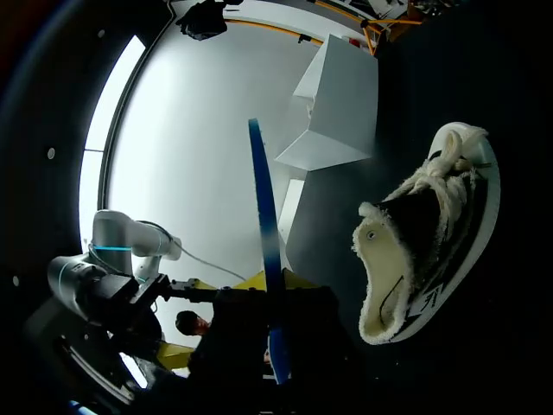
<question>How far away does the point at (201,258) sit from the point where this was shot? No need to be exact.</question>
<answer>160 centimetres</answer>
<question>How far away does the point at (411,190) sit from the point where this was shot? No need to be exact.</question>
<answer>12 centimetres</answer>
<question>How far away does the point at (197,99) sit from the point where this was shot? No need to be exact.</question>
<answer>132 centimetres</answer>
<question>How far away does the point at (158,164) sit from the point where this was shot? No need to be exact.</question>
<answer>139 centimetres</answer>
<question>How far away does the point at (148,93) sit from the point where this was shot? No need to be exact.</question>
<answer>124 centimetres</answer>
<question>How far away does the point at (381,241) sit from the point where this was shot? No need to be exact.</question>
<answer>15 centimetres</answer>
